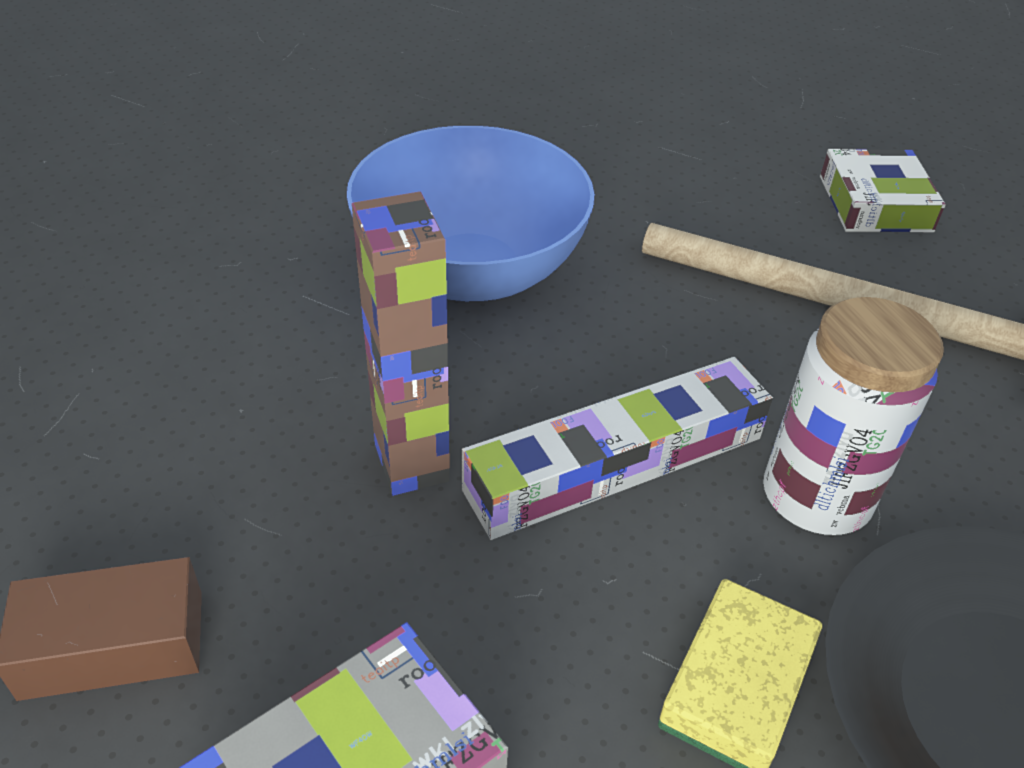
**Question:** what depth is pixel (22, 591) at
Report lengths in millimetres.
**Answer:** 508 mm

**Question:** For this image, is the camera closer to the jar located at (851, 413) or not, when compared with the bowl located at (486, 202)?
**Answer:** Yes

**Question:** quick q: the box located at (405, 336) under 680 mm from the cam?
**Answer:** Yes

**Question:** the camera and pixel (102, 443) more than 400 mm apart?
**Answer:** Yes

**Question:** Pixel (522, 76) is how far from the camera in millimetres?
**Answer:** 1005 mm

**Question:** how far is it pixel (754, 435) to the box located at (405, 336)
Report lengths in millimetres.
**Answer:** 259 mm

